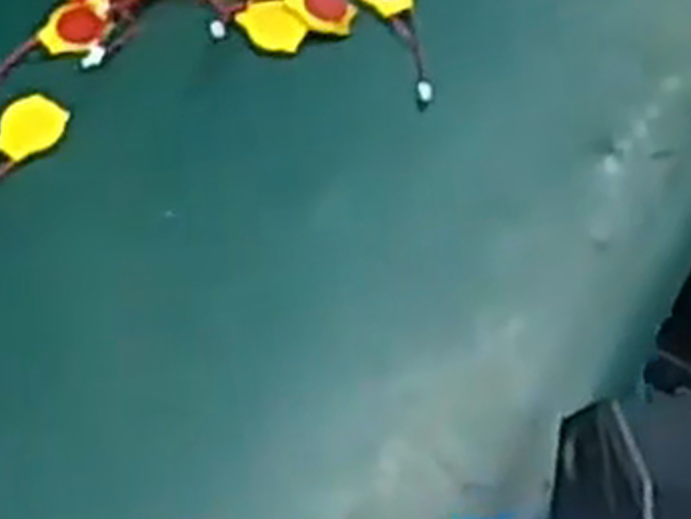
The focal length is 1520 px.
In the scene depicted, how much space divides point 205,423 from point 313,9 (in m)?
0.15

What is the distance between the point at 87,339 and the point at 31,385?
22 millimetres

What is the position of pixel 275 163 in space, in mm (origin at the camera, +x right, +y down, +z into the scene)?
(-23, -32, 498)

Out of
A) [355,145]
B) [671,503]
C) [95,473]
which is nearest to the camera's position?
[671,503]

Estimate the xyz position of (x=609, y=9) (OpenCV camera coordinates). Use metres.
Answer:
(0.095, -0.090, 0.542)

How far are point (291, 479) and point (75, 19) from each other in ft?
0.57

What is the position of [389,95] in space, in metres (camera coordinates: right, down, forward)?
(0.015, -0.055, 0.510)

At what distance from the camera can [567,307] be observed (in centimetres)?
46.7

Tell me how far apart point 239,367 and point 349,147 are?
0.280 ft

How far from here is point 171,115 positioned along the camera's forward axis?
1.640 feet

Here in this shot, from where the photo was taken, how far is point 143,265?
0.48m

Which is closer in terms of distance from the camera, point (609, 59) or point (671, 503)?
point (671, 503)

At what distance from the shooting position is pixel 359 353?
0.47 m

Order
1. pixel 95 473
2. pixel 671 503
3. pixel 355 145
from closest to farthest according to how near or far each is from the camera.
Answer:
pixel 671 503
pixel 95 473
pixel 355 145

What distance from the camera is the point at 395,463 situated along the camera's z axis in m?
0.45

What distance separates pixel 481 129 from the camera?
0.51 m

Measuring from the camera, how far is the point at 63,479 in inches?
17.69

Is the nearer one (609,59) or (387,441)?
(387,441)

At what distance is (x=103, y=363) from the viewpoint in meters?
0.47

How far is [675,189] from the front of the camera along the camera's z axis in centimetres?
49.0

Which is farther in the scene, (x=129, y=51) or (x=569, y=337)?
(x=129, y=51)

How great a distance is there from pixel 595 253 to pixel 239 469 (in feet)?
0.42

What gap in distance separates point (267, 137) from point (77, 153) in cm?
6.3
